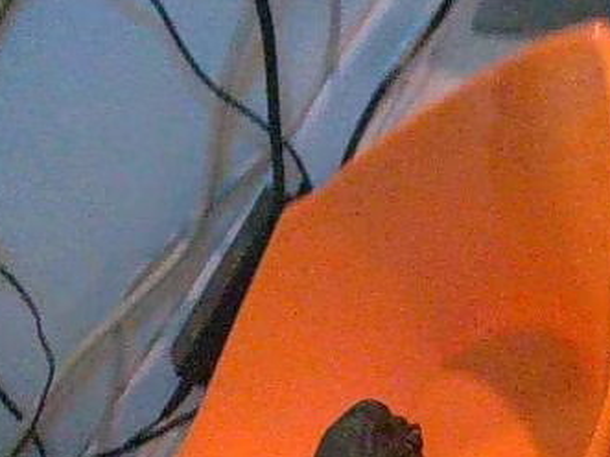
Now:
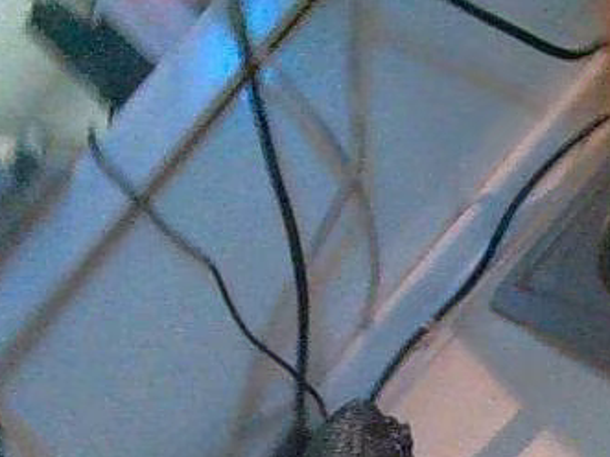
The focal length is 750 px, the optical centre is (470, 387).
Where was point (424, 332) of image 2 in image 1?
[399, 71]
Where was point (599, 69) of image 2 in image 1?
out of view
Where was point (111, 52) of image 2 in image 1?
out of view
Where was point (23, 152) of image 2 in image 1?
out of view
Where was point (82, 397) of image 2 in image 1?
[30, 168]
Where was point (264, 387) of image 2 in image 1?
[233, 145]
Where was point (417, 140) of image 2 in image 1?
out of view
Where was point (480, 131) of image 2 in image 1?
out of view
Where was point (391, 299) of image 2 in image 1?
[358, 36]
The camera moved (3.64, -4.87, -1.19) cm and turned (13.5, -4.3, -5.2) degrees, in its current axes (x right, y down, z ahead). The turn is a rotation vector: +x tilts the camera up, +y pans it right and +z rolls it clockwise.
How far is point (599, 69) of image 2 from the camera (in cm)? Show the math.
In image 1: out of view, so can't triangulate
Depth ≈ 50.3 cm
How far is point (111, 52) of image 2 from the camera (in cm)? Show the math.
In image 1: out of view, so can't triangulate
Depth ≈ 48.1 cm
